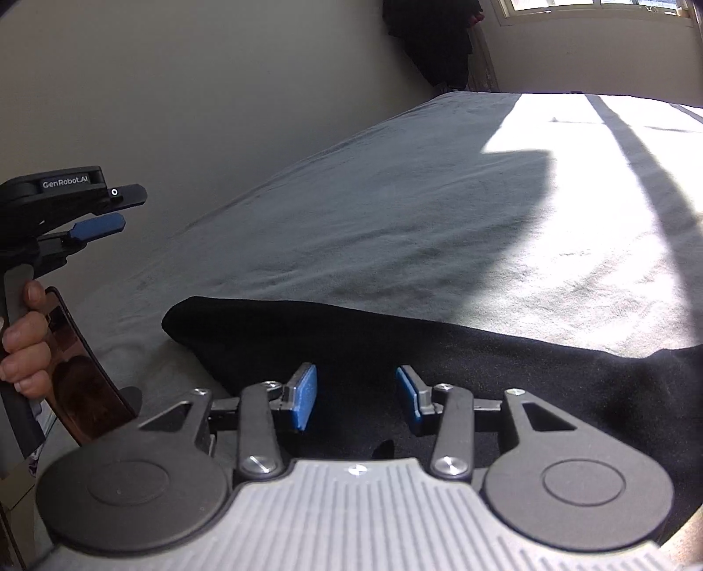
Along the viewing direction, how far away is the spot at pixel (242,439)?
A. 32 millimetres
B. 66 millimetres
B
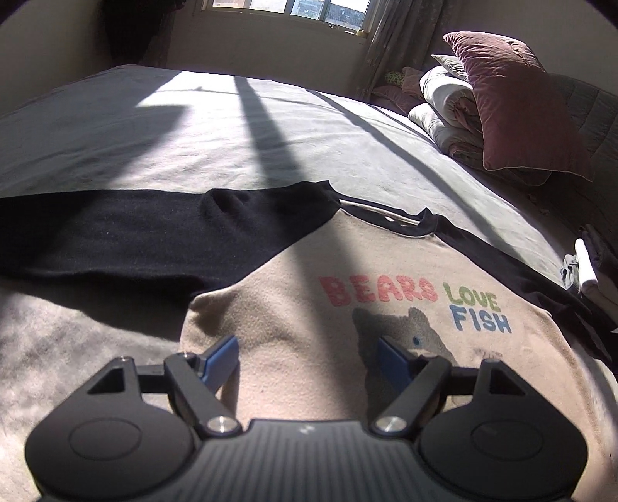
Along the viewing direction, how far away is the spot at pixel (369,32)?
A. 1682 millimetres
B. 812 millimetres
A
